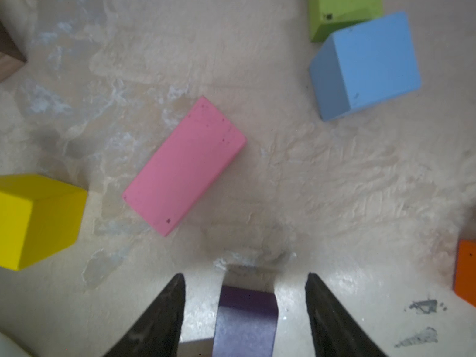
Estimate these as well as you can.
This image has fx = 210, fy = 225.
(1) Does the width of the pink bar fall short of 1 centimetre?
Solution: No
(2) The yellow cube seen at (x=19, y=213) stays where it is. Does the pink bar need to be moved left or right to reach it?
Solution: left
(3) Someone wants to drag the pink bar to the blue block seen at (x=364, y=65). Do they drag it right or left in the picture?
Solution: right
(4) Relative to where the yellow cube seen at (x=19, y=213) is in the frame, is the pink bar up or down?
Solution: up
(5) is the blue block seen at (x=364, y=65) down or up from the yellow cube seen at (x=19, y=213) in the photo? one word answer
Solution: up
